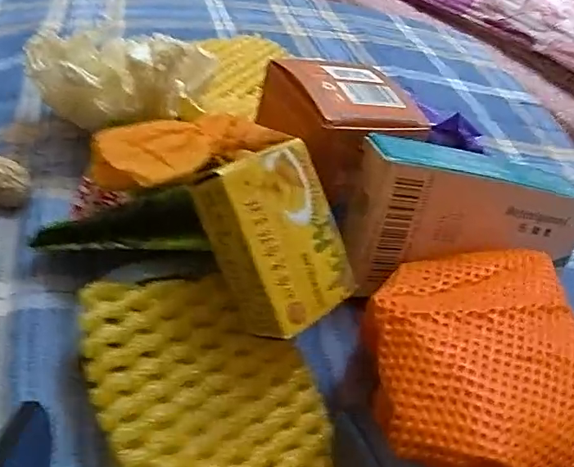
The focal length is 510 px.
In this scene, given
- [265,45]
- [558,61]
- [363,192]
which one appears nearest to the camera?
[363,192]

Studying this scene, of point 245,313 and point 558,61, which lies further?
point 558,61

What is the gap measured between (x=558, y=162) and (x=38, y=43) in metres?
0.297

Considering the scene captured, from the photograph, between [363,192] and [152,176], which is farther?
[363,192]

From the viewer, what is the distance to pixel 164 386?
11.0cm

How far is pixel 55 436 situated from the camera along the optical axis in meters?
0.112

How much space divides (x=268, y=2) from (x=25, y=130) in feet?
0.731

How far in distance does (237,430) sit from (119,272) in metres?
0.052

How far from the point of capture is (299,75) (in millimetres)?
161

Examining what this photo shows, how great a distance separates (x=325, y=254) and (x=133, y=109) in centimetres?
9.6

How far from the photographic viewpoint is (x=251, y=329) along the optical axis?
0.120 meters

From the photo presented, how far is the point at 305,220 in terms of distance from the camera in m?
0.118

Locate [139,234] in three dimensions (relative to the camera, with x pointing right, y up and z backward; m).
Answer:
(-0.041, 0.000, -0.136)

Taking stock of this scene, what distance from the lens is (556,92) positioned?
0.654 metres

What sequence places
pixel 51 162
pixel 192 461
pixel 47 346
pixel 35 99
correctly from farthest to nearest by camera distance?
pixel 35 99
pixel 51 162
pixel 47 346
pixel 192 461

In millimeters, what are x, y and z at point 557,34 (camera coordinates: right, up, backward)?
(432, 313, -662)

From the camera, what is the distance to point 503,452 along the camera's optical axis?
95 mm

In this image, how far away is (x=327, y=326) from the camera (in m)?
0.158

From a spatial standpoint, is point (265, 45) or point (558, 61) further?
point (558, 61)

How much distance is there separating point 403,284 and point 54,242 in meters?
0.099

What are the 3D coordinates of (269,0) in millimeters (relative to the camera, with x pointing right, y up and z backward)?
(-7, 175, -350)

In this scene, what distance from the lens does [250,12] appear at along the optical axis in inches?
12.75

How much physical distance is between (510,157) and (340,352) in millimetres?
183
